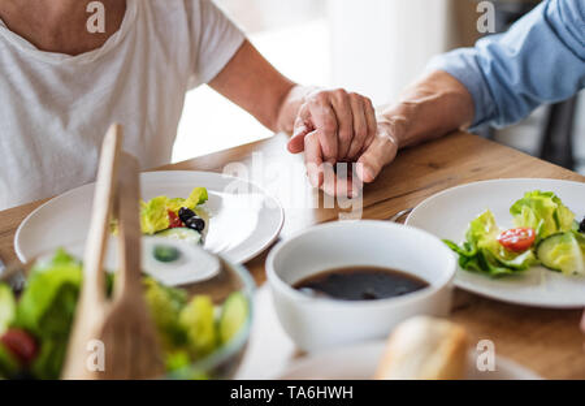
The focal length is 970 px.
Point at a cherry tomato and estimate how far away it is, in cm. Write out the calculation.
Position in the image: (518, 240)
Edges: (499, 242), (534, 237)
Size in the image = sqrt((534 - 499)**2 + (242 - 237)**2) = 35 px
Physical size ~ 3.4 cm
Depth = focal length * physical size / size in the image = 970 * 3.4 / 35 = 94.2 cm
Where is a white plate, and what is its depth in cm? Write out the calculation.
Position in the image: (225, 207)
Edges: (20, 225), (282, 210)
Size in the image = sqrt((282 - 20)**2 + (225 - 210)**2) = 262 px
Physical size ~ 28.6 cm
Depth = focal length * physical size / size in the image = 970 * 28.6 / 262 = 105.9 cm
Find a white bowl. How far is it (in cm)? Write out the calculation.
Position in the image: (351, 253)
Edges: (273, 296), (455, 263)
Size in the image = sqrt((455 - 273)**2 + (296 - 263)**2) = 185 px
Physical size ~ 15.2 cm
Depth = focal length * physical size / size in the image = 970 * 15.2 / 185 = 79.7 cm
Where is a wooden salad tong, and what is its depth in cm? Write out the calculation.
Position in the image: (128, 310)
Edges: (112, 378), (117, 125)
Size in the image = sqrt((117 - 112)**2 + (378 - 125)**2) = 253 px
Physical size ~ 16.8 cm
Depth = focal length * physical size / size in the image = 970 * 16.8 / 253 = 64.4 cm
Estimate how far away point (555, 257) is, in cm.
91.0
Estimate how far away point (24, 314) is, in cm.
67.7
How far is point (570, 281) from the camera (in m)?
0.893
